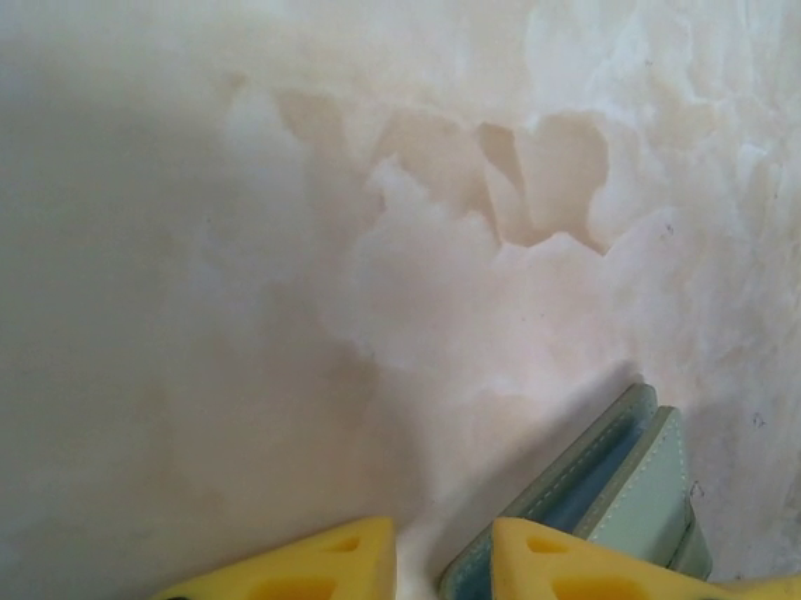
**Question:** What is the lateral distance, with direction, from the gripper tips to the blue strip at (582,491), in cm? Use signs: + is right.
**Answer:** +3.1

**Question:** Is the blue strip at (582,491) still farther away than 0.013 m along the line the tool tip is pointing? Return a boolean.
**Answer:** True

